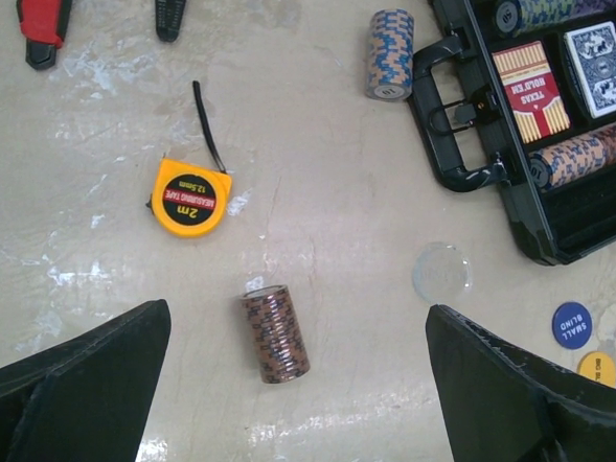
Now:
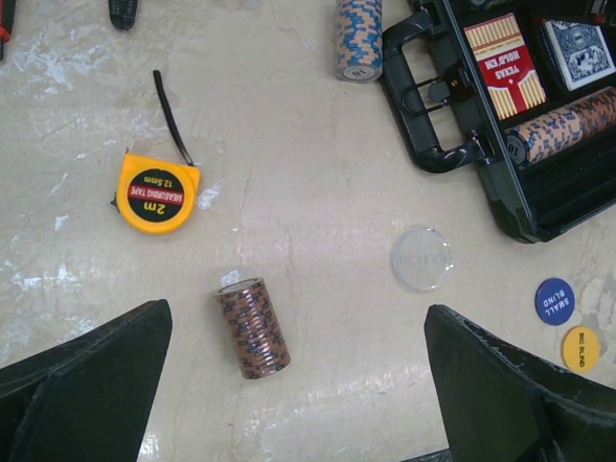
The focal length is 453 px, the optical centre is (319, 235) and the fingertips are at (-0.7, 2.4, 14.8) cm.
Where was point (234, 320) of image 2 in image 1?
[258, 324]
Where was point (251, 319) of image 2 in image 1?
[274, 325]
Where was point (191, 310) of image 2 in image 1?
[216, 313]
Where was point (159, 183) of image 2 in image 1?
[193, 188]
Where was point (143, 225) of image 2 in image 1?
[175, 227]
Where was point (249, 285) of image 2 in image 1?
[273, 292]
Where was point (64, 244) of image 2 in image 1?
[99, 242]
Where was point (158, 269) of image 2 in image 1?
[186, 271]
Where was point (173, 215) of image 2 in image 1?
[204, 220]
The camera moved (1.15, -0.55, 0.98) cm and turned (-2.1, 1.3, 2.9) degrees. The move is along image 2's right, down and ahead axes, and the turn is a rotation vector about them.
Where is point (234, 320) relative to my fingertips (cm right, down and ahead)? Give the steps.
In image 1: (258, 324)
Lens distortion: small
Without the rotation = (258, 324) rotated by (2.1, -1.3, -2.9) degrees = (252, 310)
Shift in x = 252 − 234 = 18 px
Pixels from centre = 252 − 319 = -67 px
Depth = (focal length × move right − pixels from centre × move ahead) / shift = (453 × 1.15 − (-67) × 0.98) / 18 = (520.95 − (-65.66)) / 18 = 586.61 / 18 = 32.6 cm
Right of the camera = (x − centre x) × depth / focal length = (234 − 319) × 32.6 / 453 = -6.1 cm
Down from the camera = (y − centre y) × depth / focal length = (320 − 235) × 32.6 / 453 = 6.1 cm
From the fingertips = (right, down, depth) − fingertips = (-6.1, 6.1, 32.6) − (-0.7, 2.4, 14.8) = (-5.4, 3.7, 17.8) cm
Between the fingers? no
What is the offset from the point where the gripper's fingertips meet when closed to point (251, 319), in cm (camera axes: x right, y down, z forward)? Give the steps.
In image 1: (274, 325)
Lens distortion: small
Without the rotation = (274, 325) rotated by (2.1, -1.3, -2.9) degrees = (268, 310)
Shift in x = 268 − 251 = 17 px
Pixels from centre = 268 − 319 = -51 px
Depth = (focal length × move right − pixels from centre × move ahead) / shift = (453 × 1.15 − (-51) × 0.98) / 17 = (520.95 − (-49.98)) / 17 = 570.93 / 17 = 33.6 cm
Right of the camera = (x − centre x) × depth / focal length = (251 − 319) × 33.6 / 453 = -5.0 cm
Down from the camera = (y − centre y) × depth / focal length = (319 − 235) × 33.6 / 453 = 6.2 cm
From the fingertips = (right, down, depth) − fingertips = (-5.0, 6.2, 33.6) − (-0.7, 2.4, 14.8) = (-4.3, 3.8, 18.8) cm
Between the fingers? no
